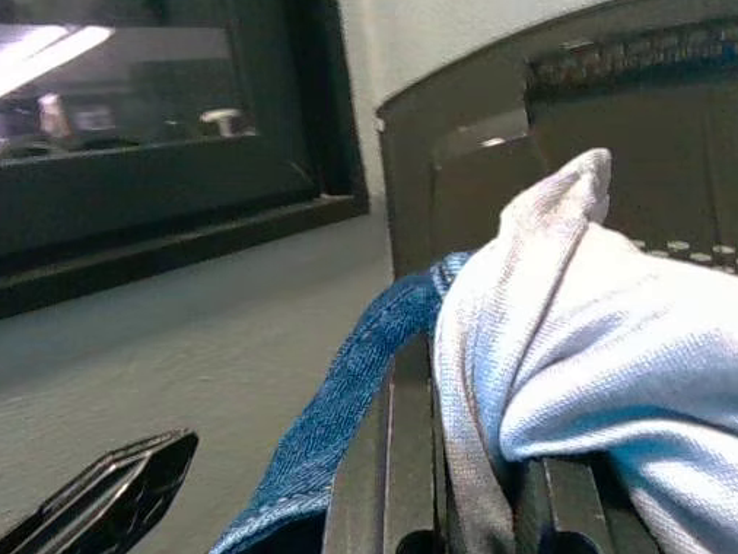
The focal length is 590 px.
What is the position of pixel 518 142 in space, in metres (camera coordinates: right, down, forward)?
(0.101, -0.091, 0.393)

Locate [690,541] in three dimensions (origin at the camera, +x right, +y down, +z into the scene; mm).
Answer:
(37, 30, 66)

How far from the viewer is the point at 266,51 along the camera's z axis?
629 millimetres

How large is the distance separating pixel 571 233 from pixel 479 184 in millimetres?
344

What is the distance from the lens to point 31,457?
18.75 inches

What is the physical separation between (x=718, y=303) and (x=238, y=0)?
64.2cm

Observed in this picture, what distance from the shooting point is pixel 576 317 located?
0.076 m

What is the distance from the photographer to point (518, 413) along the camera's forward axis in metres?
0.075

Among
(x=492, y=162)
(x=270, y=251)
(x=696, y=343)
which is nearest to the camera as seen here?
(x=696, y=343)

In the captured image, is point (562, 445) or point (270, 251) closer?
point (562, 445)

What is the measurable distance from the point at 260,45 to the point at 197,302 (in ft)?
0.920

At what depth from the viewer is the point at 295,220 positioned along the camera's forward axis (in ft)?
2.013

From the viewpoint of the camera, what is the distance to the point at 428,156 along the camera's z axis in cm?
45.1

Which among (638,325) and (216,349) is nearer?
(638,325)

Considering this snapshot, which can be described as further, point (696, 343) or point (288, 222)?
point (288, 222)

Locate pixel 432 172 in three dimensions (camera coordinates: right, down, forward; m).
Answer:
(0.049, -0.080, 0.451)

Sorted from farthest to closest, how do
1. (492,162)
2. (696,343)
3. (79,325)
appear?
1. (79,325)
2. (492,162)
3. (696,343)

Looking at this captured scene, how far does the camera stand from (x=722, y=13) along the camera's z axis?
289mm

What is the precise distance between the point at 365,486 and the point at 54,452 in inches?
19.66

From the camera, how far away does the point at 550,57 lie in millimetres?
362

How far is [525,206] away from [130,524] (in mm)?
179

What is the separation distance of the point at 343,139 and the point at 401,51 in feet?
0.360

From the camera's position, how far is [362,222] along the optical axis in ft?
2.212
